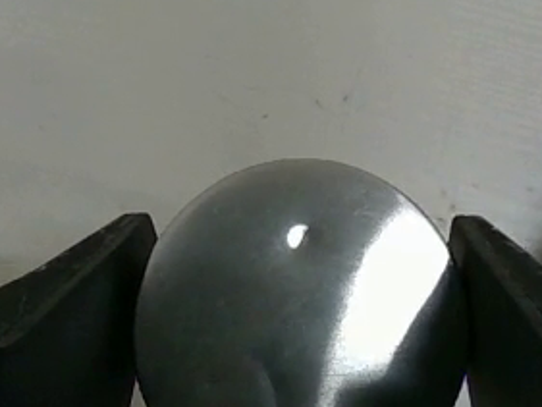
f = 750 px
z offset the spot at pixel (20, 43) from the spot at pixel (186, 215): 6.5 inches
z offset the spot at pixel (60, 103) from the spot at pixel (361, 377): 6.9 inches
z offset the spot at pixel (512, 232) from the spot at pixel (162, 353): 6.2 inches
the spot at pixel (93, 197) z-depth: 11.2 inches
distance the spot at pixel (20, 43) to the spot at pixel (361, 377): 9.1 inches
